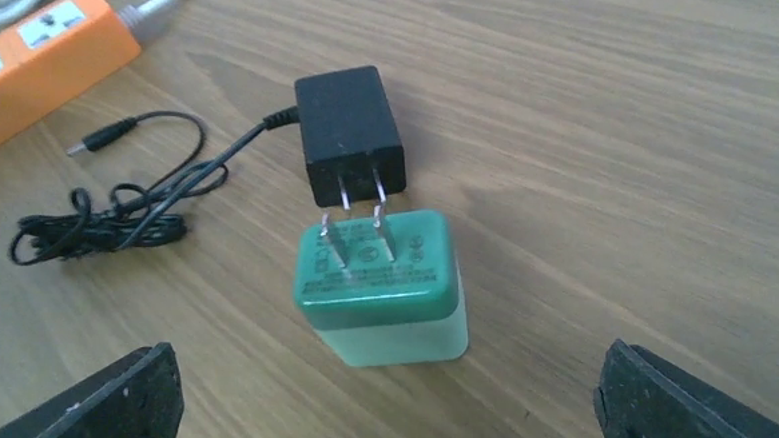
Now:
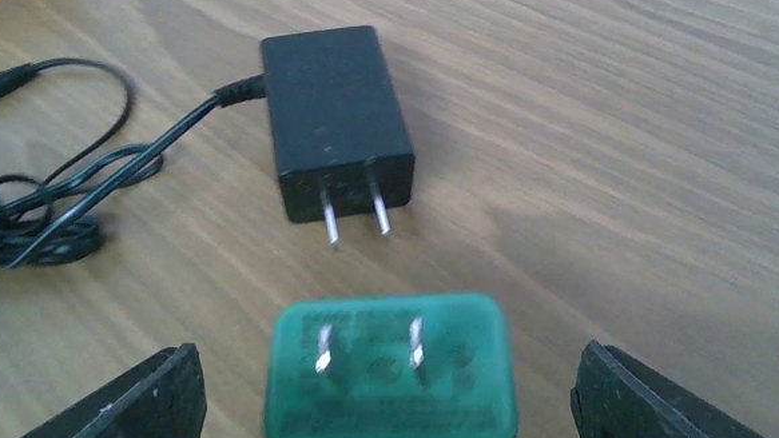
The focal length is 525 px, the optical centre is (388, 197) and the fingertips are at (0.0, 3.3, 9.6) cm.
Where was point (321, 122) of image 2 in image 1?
[336, 129]
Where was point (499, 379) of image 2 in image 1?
[439, 253]
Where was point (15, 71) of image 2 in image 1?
[120, 123]
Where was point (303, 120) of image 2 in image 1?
[324, 129]
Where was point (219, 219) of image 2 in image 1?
[268, 211]
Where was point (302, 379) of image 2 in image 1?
[316, 264]
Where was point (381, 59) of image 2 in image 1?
[380, 86]
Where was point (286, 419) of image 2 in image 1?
[306, 287]
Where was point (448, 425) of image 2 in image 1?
[405, 280]
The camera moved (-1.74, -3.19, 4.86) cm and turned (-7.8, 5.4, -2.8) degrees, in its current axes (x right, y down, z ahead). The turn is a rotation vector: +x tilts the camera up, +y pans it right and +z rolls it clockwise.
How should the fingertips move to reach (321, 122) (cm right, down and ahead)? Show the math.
Same point in image 1: (336, 129)
Lens distortion: small
With the camera's turn undone = (336, 129) rotated by (7.8, -5.4, 2.8) degrees = (289, 49)
Disparity in y = 49 - 122 = -73 px
Pixels from centre = 49 - 197 = -148 px
Depth = (focal length * move down - pixels from centre * move ahead) / disparity = (525 * (-3.19) - (-148) * 4.86) / (-73) = (-1674.75 - (-719.28)) / (-73) = -955.47 / (-73) = 13.1 cm
Right of the camera = (x - centre x) * depth / focal length = (321 - 388) * 13.1 / 525 = -1.7 cm
Down from the camera = (y - centre y) * depth / focal length = (122 - 197) * 13.1 / 525 = -1.9 cm
From the fingertips = (right, down, depth) - fingertips = (-1.7, -1.9, 13.1) - (0.0, 3.3, 9.6) = (-1.7, -5.2, 3.5) cm
Between the fingers? no
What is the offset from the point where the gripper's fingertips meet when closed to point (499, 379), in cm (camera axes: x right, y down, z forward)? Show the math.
Same point in image 1: (439, 253)
Lens distortion: small
With the camera's turn undone = (439, 253) rotated by (7.8, -5.4, 2.8) degrees = (388, 182)
Disparity in y = 182 - 379 = -197 px
Pixels from centre = 182 - 197 = -15 px
Depth = (focal length * move down - pixels from centre * move ahead) / disparity = (525 * (-3.19) - (-15) * 4.86) / (-197) = (-1674.75 - (-72.9)) / (-197) = -1601.85 / (-197) = 8.1 cm
Right of the camera = (x - centre x) * depth / focal length = (499 - 388) * 8.1 / 525 = 1.7 cm
Down from the camera = (y - centre y) * depth / focal length = (379 - 197) * 8.1 / 525 = 2.8 cm
From the fingertips = (right, down, depth) - fingertips = (1.7, 2.8, 8.1) - (0.0, 3.3, 9.6) = (1.7, -0.5, -1.5) cm
Between the fingers? maybe
